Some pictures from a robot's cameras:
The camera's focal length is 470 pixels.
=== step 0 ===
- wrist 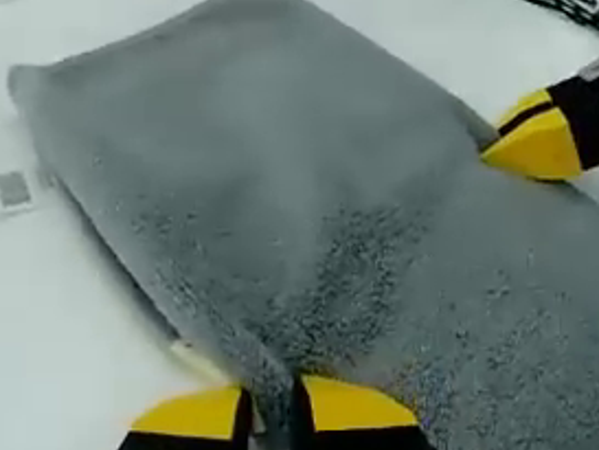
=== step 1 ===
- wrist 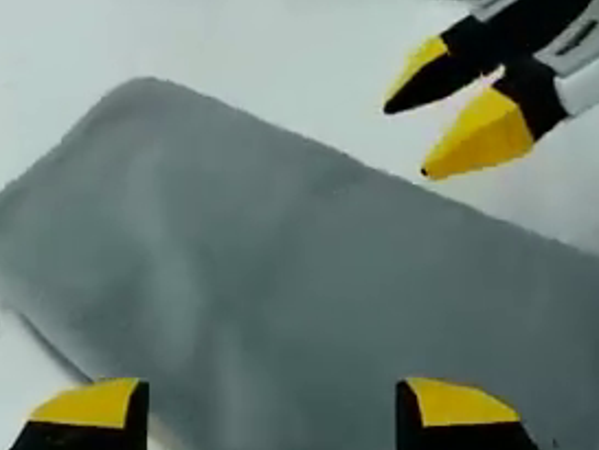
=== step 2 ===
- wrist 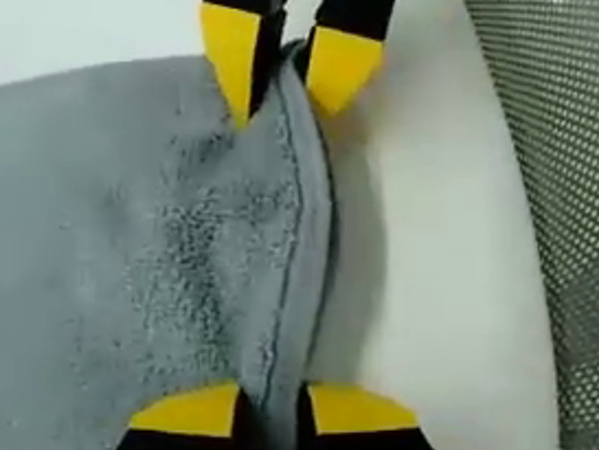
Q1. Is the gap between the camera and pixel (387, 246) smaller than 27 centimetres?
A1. yes

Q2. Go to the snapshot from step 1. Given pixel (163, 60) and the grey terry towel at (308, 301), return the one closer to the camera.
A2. the grey terry towel at (308, 301)

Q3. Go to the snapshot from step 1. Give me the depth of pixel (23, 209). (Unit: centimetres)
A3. about 25.9 centimetres

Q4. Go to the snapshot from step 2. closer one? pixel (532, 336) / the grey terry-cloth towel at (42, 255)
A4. pixel (532, 336)

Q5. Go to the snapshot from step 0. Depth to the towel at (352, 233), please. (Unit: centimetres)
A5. about 15.1 centimetres

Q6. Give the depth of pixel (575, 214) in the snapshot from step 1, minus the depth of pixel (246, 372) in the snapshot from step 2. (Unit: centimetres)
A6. 14.4 centimetres

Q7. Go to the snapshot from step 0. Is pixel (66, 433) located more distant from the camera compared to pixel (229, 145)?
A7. no

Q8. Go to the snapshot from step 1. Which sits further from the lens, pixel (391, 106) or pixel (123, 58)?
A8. pixel (123, 58)

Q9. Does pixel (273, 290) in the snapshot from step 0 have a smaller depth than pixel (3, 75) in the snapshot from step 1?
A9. yes

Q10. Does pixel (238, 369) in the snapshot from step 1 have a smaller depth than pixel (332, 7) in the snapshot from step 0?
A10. yes

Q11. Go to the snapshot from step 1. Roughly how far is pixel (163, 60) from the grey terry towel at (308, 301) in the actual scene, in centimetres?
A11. about 27.8 centimetres

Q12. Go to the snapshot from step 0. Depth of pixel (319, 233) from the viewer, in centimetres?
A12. about 14.8 centimetres

